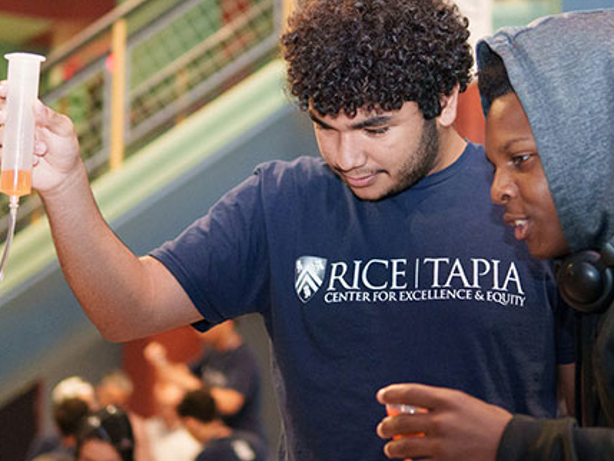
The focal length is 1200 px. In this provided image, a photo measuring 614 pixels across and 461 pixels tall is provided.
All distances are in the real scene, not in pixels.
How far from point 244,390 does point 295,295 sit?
14.6 ft

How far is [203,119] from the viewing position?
666 cm

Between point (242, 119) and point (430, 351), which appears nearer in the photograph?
point (430, 351)

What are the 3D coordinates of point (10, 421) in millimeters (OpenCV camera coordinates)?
(-2751, 1774, 11330)

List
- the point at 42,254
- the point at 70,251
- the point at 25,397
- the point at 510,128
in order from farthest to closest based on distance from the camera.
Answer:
the point at 25,397, the point at 42,254, the point at 70,251, the point at 510,128

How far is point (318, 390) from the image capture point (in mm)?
1891

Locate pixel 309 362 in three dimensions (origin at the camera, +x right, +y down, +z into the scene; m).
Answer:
(0.00, 0.21, 1.91)

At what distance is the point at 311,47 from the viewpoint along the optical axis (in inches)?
76.3

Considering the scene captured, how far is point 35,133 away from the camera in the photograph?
65.5 inches

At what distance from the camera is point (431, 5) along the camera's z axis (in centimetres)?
200

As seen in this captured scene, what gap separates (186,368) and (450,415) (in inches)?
245

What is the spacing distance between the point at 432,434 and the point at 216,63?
828cm

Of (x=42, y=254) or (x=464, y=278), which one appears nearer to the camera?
(x=464, y=278)

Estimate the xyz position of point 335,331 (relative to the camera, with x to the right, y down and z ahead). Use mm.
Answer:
(45, 159, 1897)

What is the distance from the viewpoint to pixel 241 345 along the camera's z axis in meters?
6.45

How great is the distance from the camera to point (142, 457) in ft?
22.7

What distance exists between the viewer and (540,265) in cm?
190

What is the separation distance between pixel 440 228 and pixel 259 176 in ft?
1.16

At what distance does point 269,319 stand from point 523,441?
861 millimetres

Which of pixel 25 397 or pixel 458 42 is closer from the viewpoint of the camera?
pixel 458 42

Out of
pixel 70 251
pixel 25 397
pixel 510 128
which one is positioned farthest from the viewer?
pixel 25 397

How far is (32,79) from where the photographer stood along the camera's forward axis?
1660 millimetres

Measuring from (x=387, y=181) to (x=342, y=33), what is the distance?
249mm
